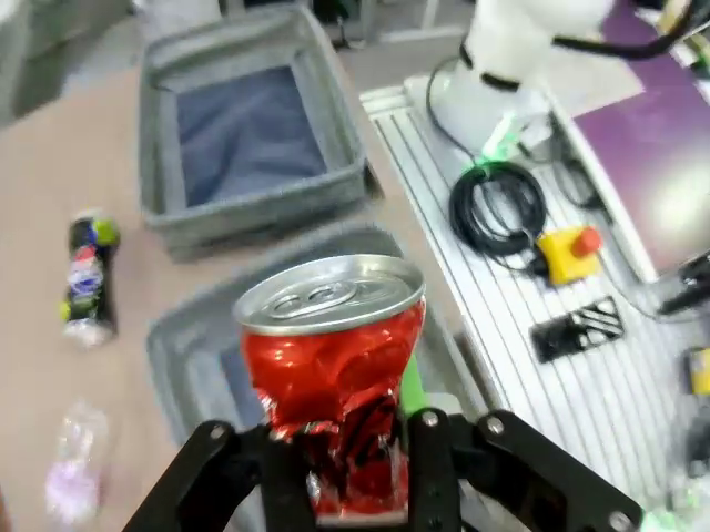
camera-to-spot at pixel (416, 223) distance: 44.0 centimeters
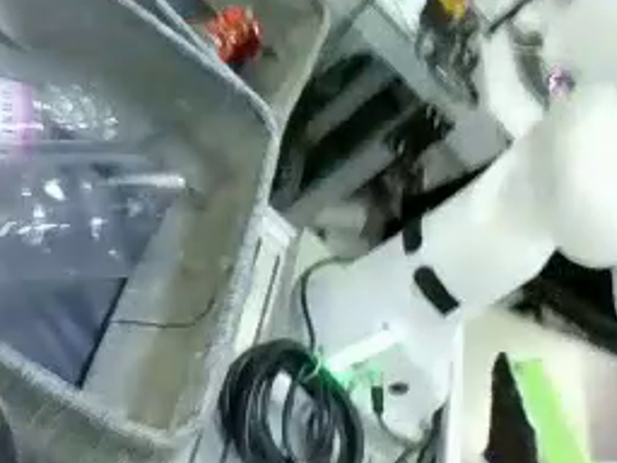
camera-to-spot at pixel (476, 95) distance: 192.7 centimeters
